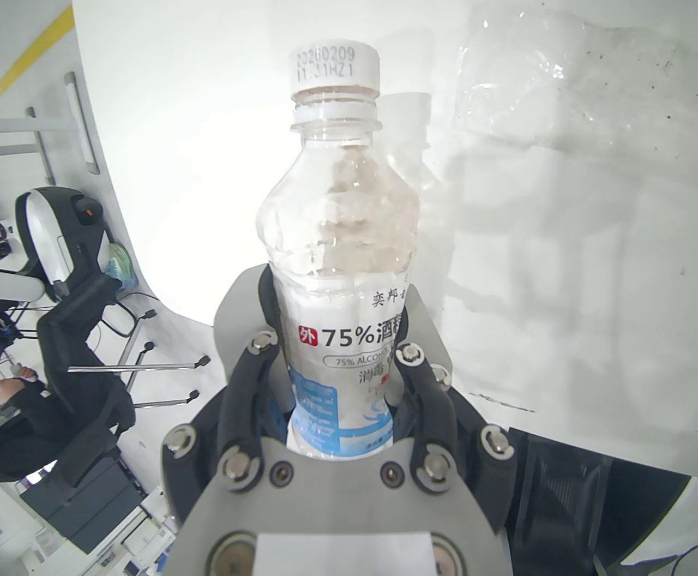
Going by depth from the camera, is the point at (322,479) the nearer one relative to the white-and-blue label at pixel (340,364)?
Yes.

